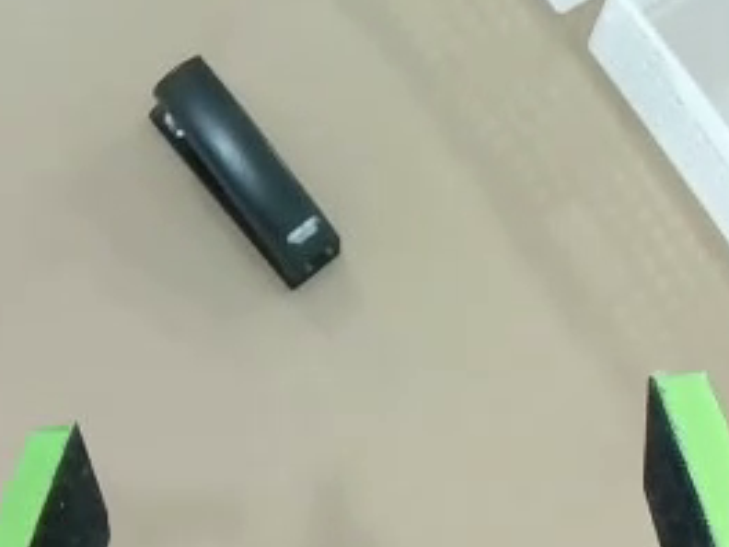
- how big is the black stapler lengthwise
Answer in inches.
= 4.6
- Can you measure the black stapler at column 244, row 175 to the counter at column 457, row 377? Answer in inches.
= 5.7
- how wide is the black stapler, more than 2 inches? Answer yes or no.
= No
